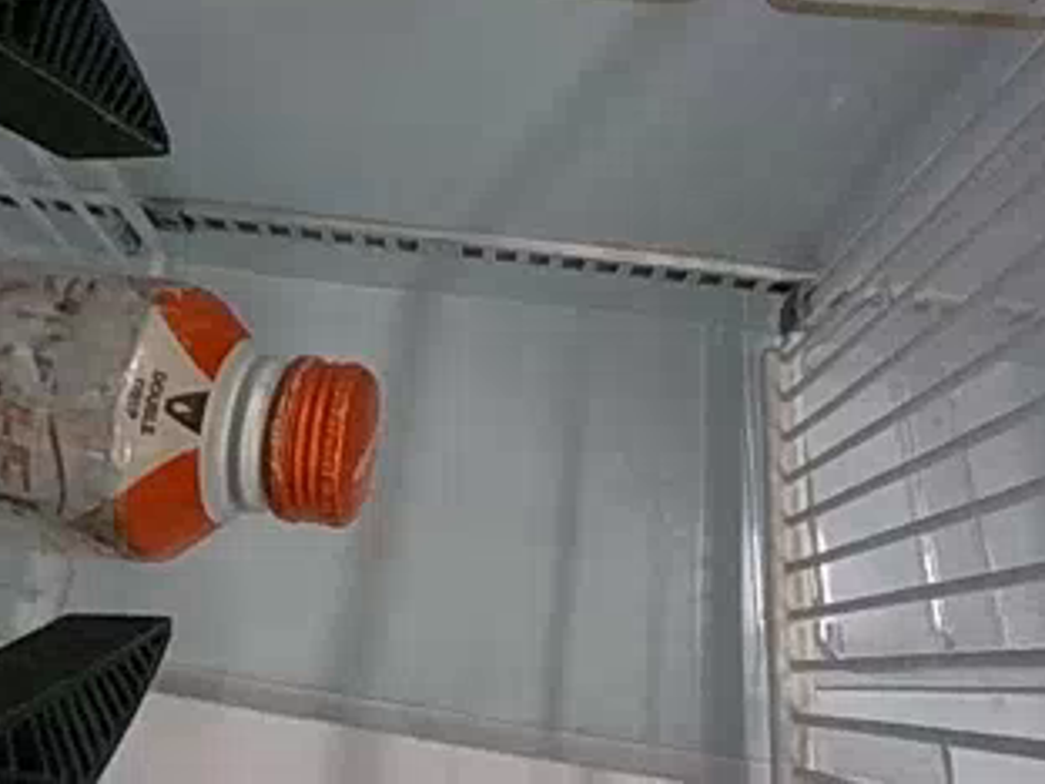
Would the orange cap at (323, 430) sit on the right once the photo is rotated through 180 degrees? yes
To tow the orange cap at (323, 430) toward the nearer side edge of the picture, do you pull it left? yes
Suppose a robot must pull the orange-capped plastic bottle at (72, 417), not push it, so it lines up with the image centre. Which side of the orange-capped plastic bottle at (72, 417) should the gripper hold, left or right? right
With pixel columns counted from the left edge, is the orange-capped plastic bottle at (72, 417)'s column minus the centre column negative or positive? negative
